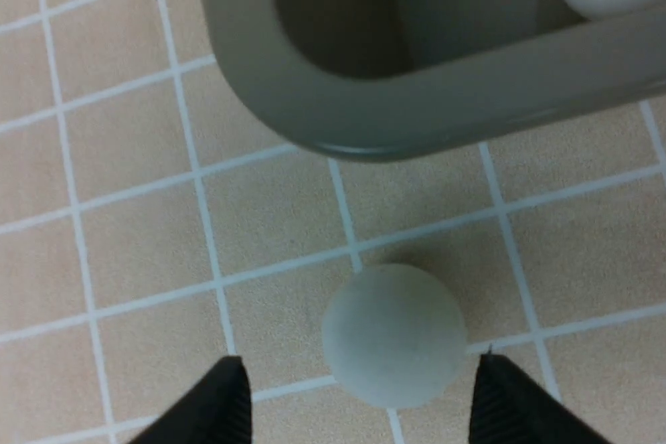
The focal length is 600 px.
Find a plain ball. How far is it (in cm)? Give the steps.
Position in the image: (394, 332)
Edges: (322, 336), (466, 336)
Span in pixels = 466 - 322 = 144 px
Actual span ≈ 3.8 cm
Distance from the camera = focal length · actual span / span in pixels = 600 · 3.8 / 144 = 15.8 cm
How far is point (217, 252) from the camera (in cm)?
20.4
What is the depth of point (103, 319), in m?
0.210
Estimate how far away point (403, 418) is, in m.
0.184
